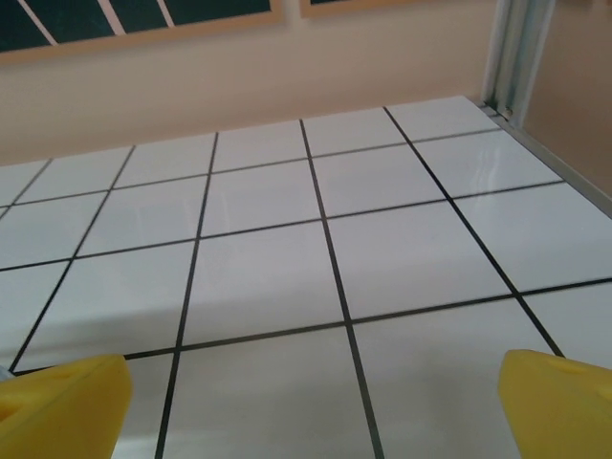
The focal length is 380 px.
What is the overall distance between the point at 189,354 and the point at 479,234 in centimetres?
20.2

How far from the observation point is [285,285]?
245 mm

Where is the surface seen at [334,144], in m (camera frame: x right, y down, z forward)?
(0.029, -0.091, 0.386)

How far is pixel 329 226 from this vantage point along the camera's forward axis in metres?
0.285

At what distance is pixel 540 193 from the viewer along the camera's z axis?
285 mm

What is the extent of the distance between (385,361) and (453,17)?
0.399 metres

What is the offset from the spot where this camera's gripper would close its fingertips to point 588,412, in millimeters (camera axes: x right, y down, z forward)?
(47, -3, -28)

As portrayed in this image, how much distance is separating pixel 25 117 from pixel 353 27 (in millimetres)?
392

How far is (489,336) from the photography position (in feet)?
0.652

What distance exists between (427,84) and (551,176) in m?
0.211

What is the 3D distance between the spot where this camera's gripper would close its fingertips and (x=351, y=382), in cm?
10.6

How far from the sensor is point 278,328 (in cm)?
21.9

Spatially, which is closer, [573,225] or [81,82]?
[573,225]

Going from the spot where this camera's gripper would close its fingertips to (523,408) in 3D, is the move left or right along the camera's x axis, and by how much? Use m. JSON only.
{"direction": "right", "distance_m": 0.047}

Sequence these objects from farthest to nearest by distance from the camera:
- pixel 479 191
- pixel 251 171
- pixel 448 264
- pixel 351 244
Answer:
1. pixel 251 171
2. pixel 479 191
3. pixel 351 244
4. pixel 448 264

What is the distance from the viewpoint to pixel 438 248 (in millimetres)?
254

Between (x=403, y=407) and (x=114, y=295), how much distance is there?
19.7cm

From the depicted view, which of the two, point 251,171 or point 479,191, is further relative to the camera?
point 251,171

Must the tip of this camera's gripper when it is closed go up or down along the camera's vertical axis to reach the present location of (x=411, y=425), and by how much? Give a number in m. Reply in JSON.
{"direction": "down", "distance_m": 0.052}

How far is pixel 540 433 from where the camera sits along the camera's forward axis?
78mm

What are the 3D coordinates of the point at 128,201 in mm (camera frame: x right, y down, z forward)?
(-164, -30, 348)

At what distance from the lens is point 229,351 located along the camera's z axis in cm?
21.1

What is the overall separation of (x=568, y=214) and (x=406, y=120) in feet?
0.645

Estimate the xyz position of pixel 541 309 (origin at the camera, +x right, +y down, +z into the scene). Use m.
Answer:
(0.131, 0.042, 0.207)

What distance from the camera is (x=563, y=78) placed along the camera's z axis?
0.378m

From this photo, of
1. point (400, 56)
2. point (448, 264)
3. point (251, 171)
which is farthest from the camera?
point (400, 56)
